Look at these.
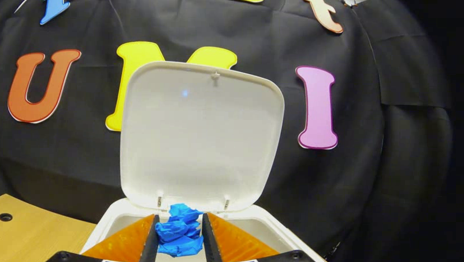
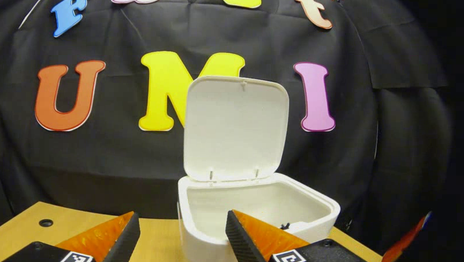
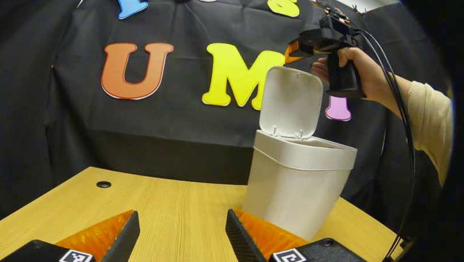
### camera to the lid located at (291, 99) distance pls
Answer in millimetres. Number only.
439

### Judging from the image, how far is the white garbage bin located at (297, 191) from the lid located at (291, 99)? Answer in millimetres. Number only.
255

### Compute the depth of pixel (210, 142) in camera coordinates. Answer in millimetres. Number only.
652

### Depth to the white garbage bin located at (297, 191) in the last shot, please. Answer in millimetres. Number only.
280

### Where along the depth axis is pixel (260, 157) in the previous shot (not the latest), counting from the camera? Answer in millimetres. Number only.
340

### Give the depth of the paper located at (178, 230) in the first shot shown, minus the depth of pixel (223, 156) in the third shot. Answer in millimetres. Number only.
-544

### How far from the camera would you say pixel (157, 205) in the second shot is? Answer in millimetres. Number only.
518

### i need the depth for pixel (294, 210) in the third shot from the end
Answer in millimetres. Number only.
515

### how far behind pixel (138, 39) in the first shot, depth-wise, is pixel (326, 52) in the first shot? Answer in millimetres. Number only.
121

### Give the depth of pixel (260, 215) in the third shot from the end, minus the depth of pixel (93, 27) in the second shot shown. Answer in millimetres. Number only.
-231

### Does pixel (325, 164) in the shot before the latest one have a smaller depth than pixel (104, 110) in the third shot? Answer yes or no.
No.

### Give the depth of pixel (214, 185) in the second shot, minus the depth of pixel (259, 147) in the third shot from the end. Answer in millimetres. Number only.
70

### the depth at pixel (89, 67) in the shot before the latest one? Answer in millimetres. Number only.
456

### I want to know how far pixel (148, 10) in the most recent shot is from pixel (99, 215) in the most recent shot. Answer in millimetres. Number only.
887

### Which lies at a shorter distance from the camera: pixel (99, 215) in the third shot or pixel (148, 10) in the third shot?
pixel (99, 215) in the third shot

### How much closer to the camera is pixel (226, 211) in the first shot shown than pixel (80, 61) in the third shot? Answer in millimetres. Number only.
266

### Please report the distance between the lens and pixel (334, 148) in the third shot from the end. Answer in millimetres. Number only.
540

